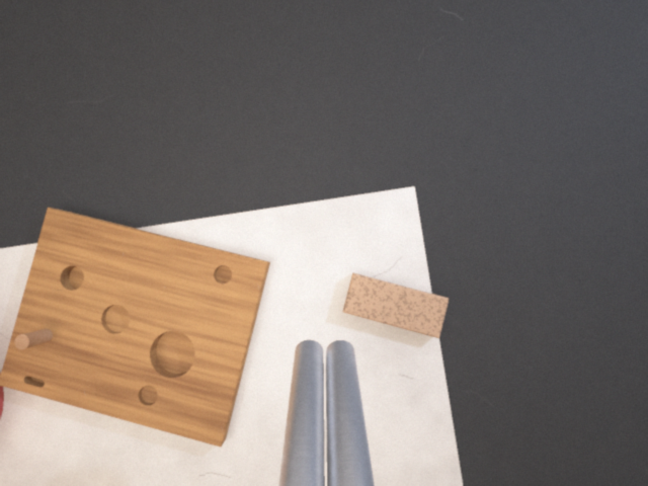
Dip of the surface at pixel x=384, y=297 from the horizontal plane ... 0°
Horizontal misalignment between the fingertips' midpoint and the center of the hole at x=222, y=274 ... 7 cm
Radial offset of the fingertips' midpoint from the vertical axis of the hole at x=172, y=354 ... 9 cm
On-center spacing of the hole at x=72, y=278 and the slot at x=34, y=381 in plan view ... 6 cm
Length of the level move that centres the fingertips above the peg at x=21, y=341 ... 17 cm
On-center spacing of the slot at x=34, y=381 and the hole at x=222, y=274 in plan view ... 13 cm
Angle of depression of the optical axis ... 87°
